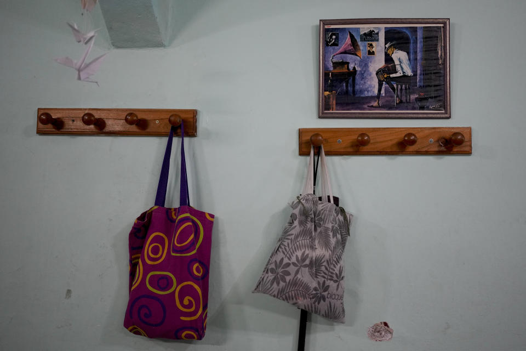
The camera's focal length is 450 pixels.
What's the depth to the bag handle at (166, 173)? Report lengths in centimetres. 145 cm.
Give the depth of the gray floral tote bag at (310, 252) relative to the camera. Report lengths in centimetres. 136 cm.
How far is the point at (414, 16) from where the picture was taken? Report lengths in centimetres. 152 cm.
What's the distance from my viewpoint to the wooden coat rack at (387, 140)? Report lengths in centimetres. 148 cm.
